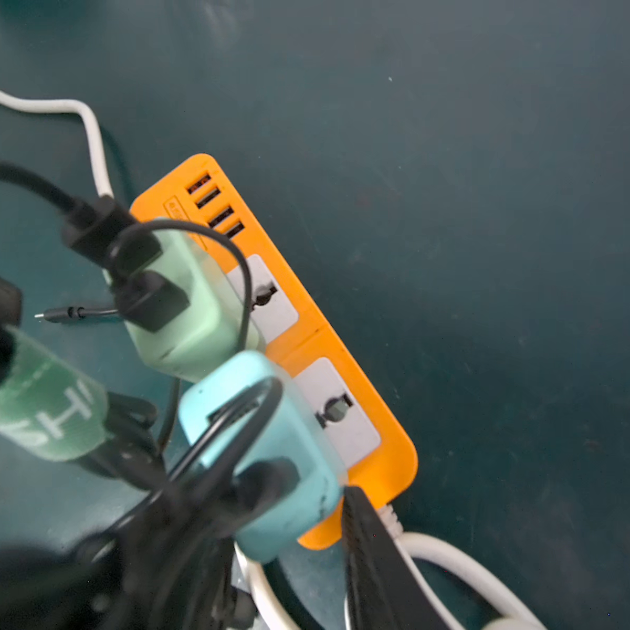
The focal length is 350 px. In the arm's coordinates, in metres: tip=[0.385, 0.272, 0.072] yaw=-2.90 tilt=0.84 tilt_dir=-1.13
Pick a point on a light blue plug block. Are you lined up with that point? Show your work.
Light blue plug block: pixel (293, 438)
Where the gripper would land if lowered vertically: (282, 509)
Gap right in the picture ≈ 0.005 m
Gap up in the picture ≈ 0.016 m
Picture right, in the arm's axes = (cos(yaw), sin(yaw)) = (cos(-2.90), sin(-2.90)) = (-0.971, -0.239)
Picture up, in the arm's axes = (-sin(yaw), cos(yaw)) = (0.239, -0.971)
Move = gap right × picture right + gap up × picture up = 0.005 × (-0.971, -0.239) + 0.016 × (0.239, -0.971) = (-0.001, -0.017) m
Goal = tip + move = (0.385, 0.272) + (-0.001, -0.017) = (0.384, 0.255) m
Length of the move = √((-0.001)² + (-0.017)²) = 0.017 m
Lined up (within 0.02 m)? 0.017 < 0.02, so yes
